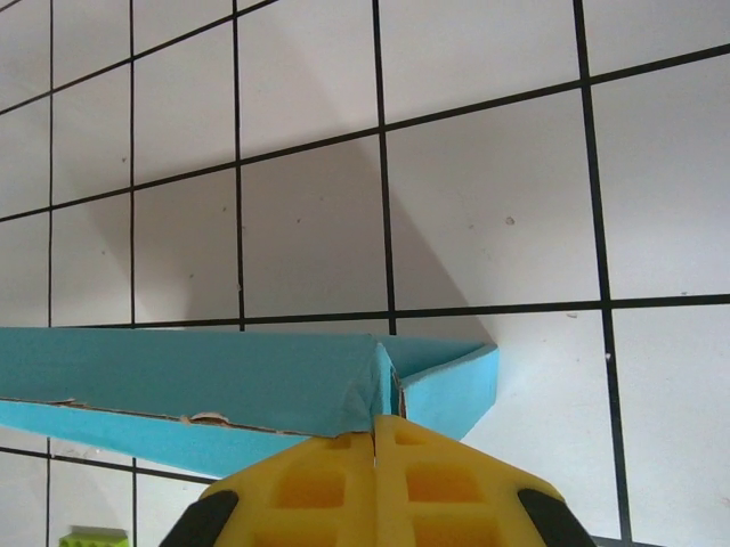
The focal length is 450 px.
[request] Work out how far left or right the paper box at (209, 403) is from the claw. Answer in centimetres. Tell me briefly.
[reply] Roughly 4 centimetres left for the paper box at (209, 403).
